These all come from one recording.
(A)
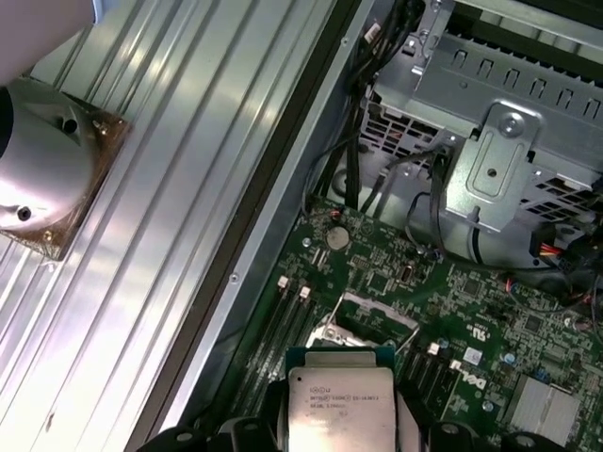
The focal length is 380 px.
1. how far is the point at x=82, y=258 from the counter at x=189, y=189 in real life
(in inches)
5.0in
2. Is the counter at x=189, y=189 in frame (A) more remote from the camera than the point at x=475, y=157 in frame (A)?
Yep
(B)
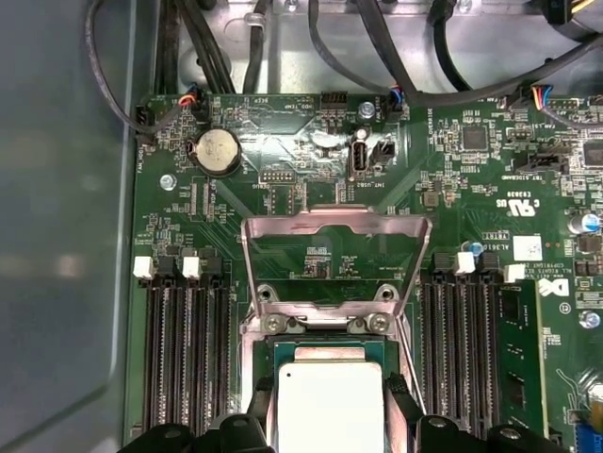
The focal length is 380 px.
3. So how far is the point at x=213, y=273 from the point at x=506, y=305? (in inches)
4.9in
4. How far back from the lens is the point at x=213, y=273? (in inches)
6.3in
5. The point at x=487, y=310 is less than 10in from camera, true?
Yep
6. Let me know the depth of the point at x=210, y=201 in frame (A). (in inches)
14.7in
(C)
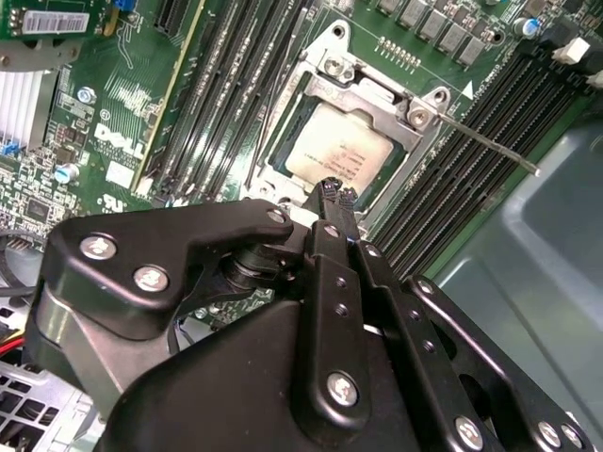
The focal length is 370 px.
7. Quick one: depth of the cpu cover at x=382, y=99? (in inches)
6.6in
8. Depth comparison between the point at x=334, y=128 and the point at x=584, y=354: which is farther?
The point at x=334, y=128
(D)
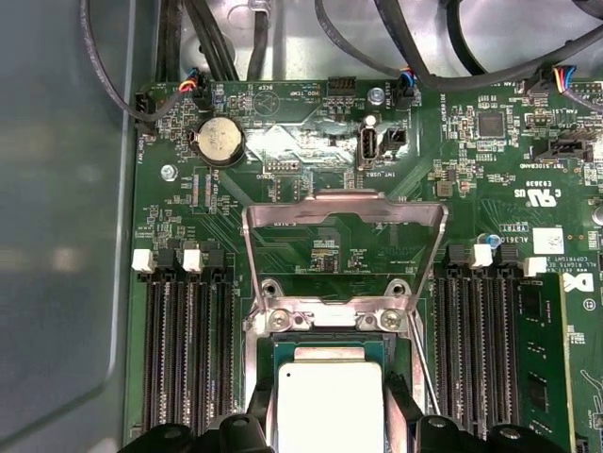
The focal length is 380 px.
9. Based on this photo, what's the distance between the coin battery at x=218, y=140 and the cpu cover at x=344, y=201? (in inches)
3.3in
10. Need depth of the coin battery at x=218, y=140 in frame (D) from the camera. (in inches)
6.5in
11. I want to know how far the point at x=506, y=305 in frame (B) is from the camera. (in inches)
6.2in
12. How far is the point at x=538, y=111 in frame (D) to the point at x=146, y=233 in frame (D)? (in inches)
7.3in
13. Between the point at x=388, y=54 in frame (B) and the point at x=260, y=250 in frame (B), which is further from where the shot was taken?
The point at x=260, y=250 in frame (B)
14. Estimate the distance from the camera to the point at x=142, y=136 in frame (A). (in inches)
14.9in
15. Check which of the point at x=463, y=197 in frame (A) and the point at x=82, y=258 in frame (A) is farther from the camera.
The point at x=82, y=258 in frame (A)
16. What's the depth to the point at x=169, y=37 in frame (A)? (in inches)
15.3in
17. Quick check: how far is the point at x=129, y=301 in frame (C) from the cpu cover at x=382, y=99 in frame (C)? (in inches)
5.5in
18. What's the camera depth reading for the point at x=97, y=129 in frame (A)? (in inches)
14.7in
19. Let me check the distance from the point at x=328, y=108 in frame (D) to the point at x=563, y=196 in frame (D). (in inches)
4.4in
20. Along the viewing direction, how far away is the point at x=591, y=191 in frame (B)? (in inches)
6.9in
